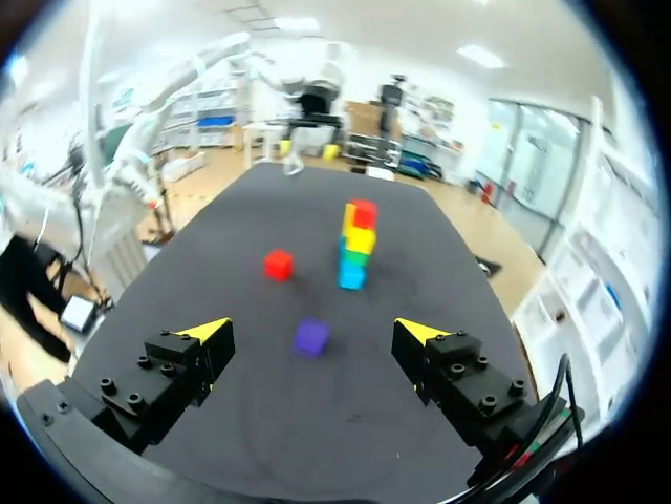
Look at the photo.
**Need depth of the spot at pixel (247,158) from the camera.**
Close to 265.8 centimeters.

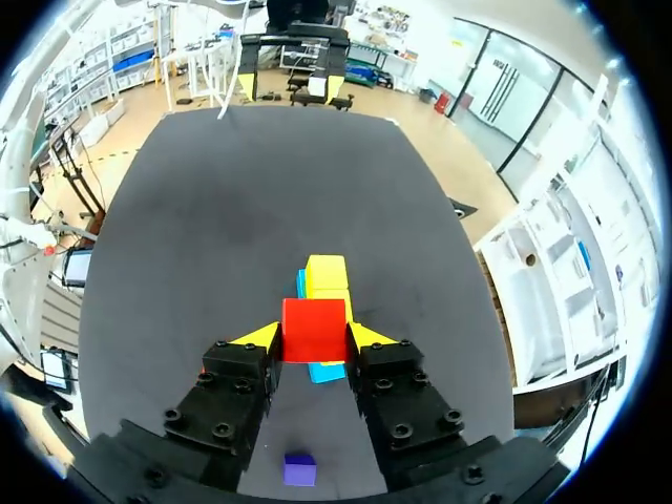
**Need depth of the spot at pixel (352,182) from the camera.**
Close to 38.1 centimeters.

